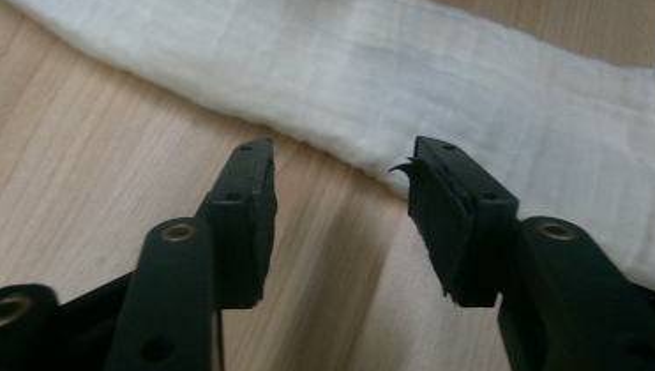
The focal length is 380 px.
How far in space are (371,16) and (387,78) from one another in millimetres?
31

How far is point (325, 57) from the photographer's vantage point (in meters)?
0.130

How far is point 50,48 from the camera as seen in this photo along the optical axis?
0.437 feet

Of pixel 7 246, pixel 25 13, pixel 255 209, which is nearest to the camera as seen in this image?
pixel 255 209

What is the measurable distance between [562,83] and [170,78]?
0.143 meters

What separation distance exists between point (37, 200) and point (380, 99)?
4.43 inches

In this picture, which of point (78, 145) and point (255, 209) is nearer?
point (255, 209)

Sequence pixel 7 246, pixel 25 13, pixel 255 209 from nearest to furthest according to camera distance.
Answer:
pixel 255 209, pixel 7 246, pixel 25 13

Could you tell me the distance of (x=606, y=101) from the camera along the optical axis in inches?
5.70

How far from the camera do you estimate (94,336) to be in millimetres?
61

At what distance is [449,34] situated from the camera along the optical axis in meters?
0.142

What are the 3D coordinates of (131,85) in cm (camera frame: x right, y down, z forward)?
(-6.9, -3.5, 13.2)

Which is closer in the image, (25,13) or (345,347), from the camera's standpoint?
(345,347)

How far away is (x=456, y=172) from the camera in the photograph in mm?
84

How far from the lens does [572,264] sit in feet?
0.206

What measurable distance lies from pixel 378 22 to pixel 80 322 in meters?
0.127

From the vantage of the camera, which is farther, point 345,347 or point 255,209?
point 345,347

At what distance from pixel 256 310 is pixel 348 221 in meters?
0.039

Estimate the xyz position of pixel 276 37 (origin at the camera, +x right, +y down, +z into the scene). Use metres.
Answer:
(-0.018, -0.053, 0.135)

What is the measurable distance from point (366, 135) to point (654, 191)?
0.309 feet

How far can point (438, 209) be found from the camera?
0.281 feet

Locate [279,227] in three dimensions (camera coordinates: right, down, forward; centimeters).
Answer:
(-1.5, 1.3, 12.2)

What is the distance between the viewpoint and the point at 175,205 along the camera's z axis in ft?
0.397
